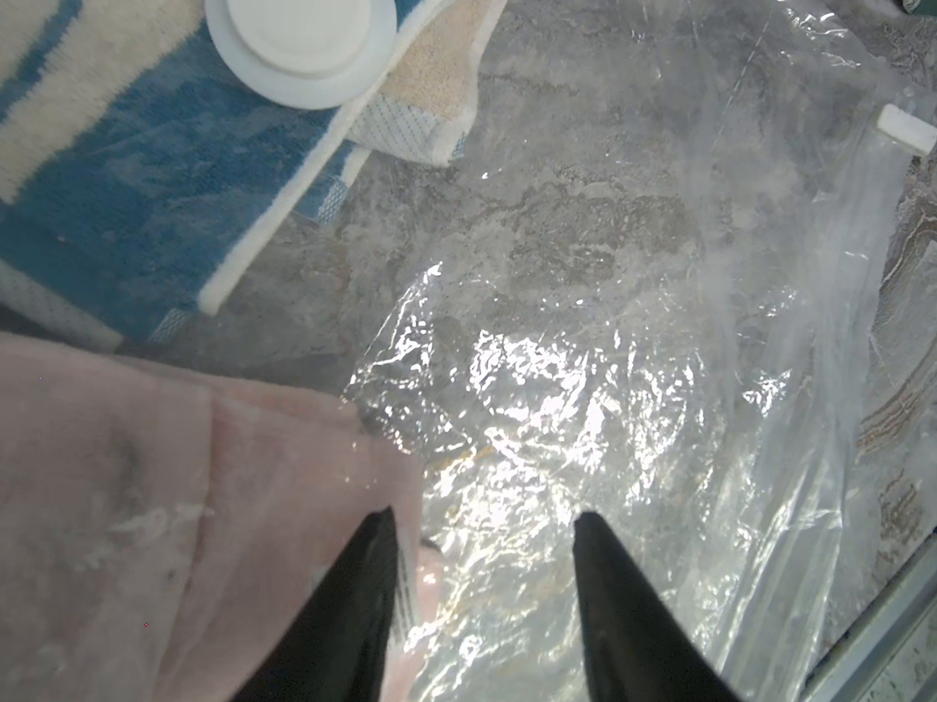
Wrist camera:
With the gripper as reference, the pink towel at pixel (55, 462) sits to the left.
Projected onto the approach axis, the distance from the fingertips to the pink towel at pixel (55, 462) comes to 1.7 cm.
The side of the gripper that the bag at pixel (620, 356) is on is the right.
To line the gripper up with the pink towel at pixel (55, 462) in its own frame, it must move 0.3 cm up.
As far as I can tell, the bag at pixel (620, 356) is 19.4 cm from the camera.
